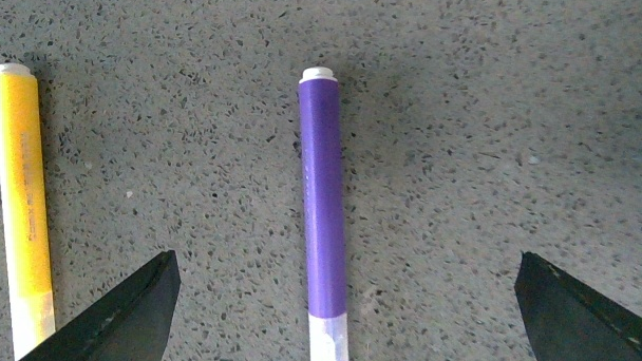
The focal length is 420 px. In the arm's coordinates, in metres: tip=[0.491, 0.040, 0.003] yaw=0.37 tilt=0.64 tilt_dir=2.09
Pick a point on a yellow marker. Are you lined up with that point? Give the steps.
Yellow marker: at (16, 94)
Going straight down, the gripper lands at: (341, 253)
Gap right in the picture ≈ -0.132 m
Gap up in the picture ≈ 0.061 m
Picture right, in the arm's axes = (cos(yaw), sin(yaw)) = (cos(0.37), sin(0.37)) = (0.932, 0.362)
Picture up, in the arm's axes = (-sin(yaw), cos(yaw)) = (-0.362, 0.932)
Move = gap right × picture right + gap up × picture up = -0.132 × (0.932, 0.362) + 0.061 × (-0.362, 0.932) = (-0.145, 0.009) m
Goal = tip + move = (0.491, 0.040) + (-0.145, 0.009) = (0.346, 0.049) m
Length of the move = √((-0.145)² + 0.009²) = 0.145 m
Lined up (within 0.02 m)? 0.145 ≥ 0.02, so no
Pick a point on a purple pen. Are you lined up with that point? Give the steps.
Purple pen: at (319, 90)
Going straight down, the gripper lands at: (341, 253)
Gap right in the picture ≈ -0.009 m
Gap up in the picture ≈ 0.062 m
Picture right, in the arm's axes = (cos(yaw), sin(yaw)) = (cos(0.37), sin(0.37)) = (0.932, 0.362)
Picture up, in the arm's axes = (-sin(yaw), cos(yaw)) = (-0.362, 0.932)
Move = gap right × picture right + gap up × picture up = -0.009 × (0.932, 0.362) + 0.062 × (-0.362, 0.932) = (-0.031, 0.055) m
Goal = tip + move = (0.491, 0.040) + (-0.031, 0.055) = (0.460, 0.095) m
Length of the move = √((-0.031)² + 0.055²) = 0.063 m
Lined up (within 0.02 m)? 0.063 ≥ 0.02, so no
